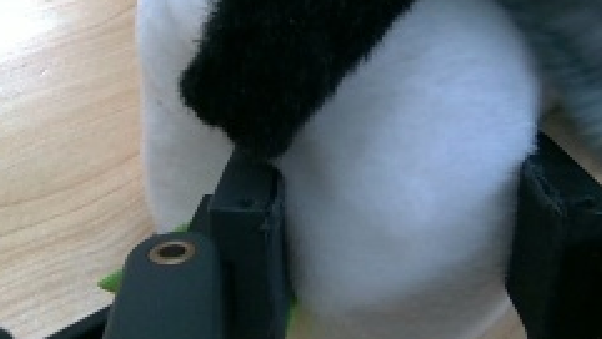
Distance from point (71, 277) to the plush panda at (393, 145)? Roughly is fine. 12 cm.
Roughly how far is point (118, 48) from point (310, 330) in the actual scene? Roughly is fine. 16 cm.
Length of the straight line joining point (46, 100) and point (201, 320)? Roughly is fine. 16 cm.
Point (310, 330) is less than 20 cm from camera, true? Yes.
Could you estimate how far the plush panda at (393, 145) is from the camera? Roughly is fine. 8 cm.
